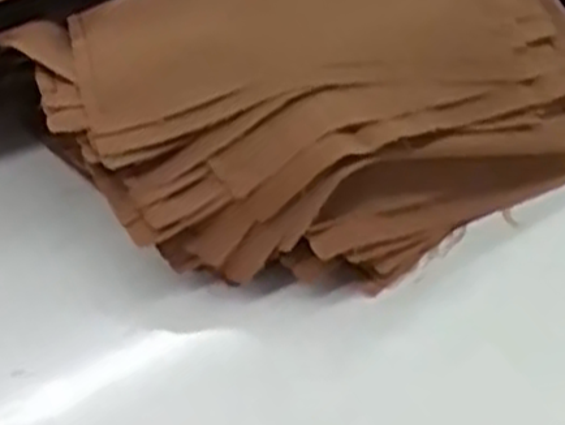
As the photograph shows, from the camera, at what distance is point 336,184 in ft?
1.313

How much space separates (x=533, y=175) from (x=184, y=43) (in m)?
0.176

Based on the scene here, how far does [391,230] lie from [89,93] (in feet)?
0.494

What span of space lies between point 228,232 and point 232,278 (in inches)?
0.77

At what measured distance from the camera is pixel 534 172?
1.491 ft

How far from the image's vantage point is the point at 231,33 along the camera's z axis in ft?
1.427

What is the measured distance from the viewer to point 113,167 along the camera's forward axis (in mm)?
410

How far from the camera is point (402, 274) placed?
0.416 meters

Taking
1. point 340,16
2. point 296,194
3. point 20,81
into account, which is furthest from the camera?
point 20,81

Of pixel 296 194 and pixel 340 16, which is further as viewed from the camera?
pixel 340 16

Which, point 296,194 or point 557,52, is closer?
point 296,194

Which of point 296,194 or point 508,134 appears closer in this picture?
point 296,194

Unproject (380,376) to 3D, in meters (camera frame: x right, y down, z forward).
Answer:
(0.046, 0.077, 0.453)

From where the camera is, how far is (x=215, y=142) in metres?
0.415

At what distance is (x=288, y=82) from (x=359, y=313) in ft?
0.349

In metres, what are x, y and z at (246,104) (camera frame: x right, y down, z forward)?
(-0.016, -0.047, 0.419)

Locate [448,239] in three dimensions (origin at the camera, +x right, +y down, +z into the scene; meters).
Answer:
(0.075, 0.012, 0.433)

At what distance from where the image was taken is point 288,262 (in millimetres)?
407

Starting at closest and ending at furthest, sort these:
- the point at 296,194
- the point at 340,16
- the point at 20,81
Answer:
the point at 296,194
the point at 340,16
the point at 20,81

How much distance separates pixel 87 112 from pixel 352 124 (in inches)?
4.72

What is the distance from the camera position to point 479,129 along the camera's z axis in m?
0.440

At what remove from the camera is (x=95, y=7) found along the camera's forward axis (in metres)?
0.475
